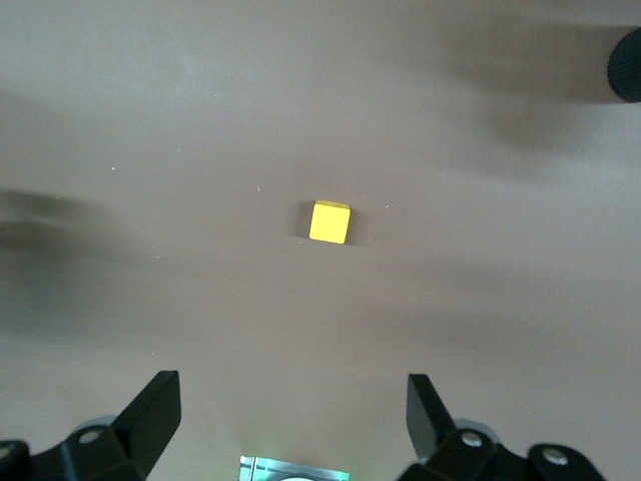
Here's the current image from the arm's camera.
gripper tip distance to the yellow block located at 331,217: 384 mm
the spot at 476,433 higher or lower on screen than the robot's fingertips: lower
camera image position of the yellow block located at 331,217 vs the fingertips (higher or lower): higher
